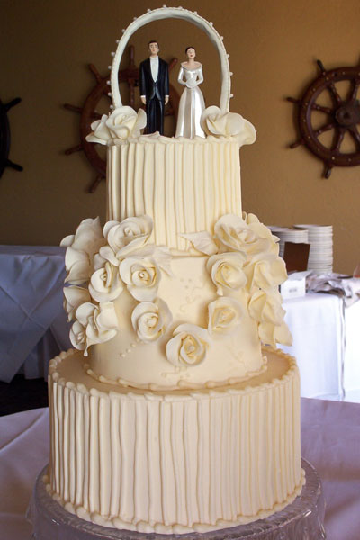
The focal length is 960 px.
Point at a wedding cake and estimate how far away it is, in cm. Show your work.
Pixel: (174, 335)
Opposite edges: (174, 11), (174, 529)
Size in pixels = 529 - 11 = 518 px
Actual size ~ 58.8 cm
Distance from the camera = focal length * actual size / size in pixels = 960 * 58.8 / 518 = 109.0 cm
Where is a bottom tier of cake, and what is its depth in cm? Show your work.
Pixel: (175, 450)
Opposite edges: (50, 450), (299, 448)
Size in pixels = sqrt((299 - 50)**2 + (450 - 448)**2) = 249 px
Actual size ~ 27.6 cm
Distance from the camera = focal length * actual size / size in pixels = 960 * 27.6 / 249 = 106.4 cm
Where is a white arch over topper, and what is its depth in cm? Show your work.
Pixel: (174, 15)
Opposite edges: (119, 40), (228, 55)
Size in pixels = sqrt((228 - 119)**2 + (55 - 40)**2) = 110 px
Actual size ~ 13.1 cm
Distance from the camera = focal length * actual size / size in pixels = 960 * 13.1 / 110 = 114.3 cm
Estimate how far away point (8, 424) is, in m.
1.491
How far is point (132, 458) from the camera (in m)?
1.059
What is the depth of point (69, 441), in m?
1.108
